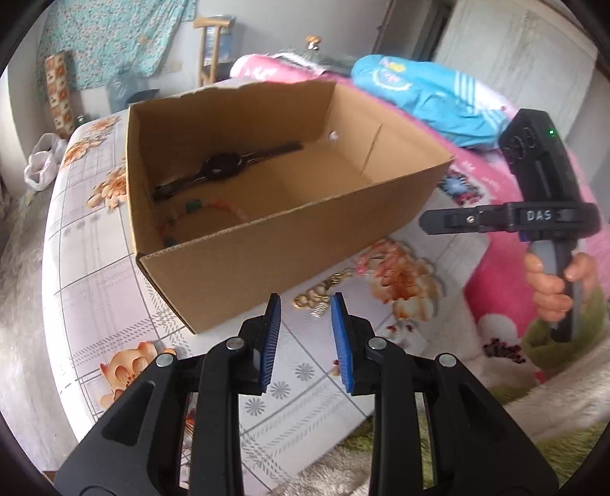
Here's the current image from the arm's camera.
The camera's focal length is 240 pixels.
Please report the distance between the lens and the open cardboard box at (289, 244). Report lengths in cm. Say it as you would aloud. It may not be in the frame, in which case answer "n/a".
fourteen centimetres
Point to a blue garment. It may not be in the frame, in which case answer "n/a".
(431, 95)
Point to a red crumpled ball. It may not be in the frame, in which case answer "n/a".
n/a
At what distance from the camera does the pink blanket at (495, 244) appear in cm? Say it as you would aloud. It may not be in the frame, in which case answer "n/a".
thirty centimetres
